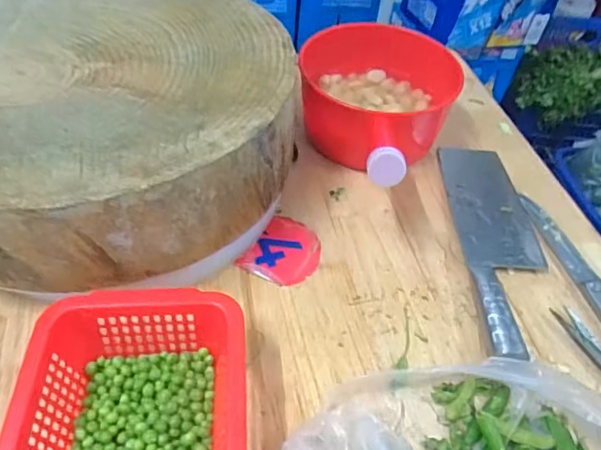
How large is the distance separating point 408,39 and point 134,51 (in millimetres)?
359

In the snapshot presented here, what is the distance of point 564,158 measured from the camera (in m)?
1.50

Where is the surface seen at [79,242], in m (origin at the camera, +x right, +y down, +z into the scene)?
(-0.178, 0.014, 0.405)

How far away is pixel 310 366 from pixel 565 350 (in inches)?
9.84

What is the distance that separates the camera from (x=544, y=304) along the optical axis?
526mm

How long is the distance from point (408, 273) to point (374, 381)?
13.4 cm

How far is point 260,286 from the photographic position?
518 mm

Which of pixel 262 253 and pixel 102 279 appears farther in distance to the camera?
pixel 262 253

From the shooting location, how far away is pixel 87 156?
0.41 meters

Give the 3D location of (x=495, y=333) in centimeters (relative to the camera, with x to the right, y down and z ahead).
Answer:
(18.4, 10.2, 47.5)

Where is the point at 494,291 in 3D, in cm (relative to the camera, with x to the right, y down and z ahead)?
(19.6, 6.7, 50.7)

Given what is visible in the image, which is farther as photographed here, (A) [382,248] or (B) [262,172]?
(A) [382,248]

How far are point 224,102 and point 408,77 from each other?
13.46 inches

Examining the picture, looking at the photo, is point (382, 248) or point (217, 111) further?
point (382, 248)

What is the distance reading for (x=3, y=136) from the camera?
0.43 metres

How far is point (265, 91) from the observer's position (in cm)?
48.2

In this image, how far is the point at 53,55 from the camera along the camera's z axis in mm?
517

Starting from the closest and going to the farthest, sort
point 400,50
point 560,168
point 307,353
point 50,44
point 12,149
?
1. point 12,149
2. point 307,353
3. point 50,44
4. point 400,50
5. point 560,168

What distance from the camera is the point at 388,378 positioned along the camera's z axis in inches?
17.96

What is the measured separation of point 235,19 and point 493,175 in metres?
0.38

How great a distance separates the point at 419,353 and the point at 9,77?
475 mm

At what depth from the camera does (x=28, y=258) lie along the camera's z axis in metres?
0.41

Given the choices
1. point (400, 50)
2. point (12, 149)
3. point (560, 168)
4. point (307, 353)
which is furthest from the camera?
point (560, 168)
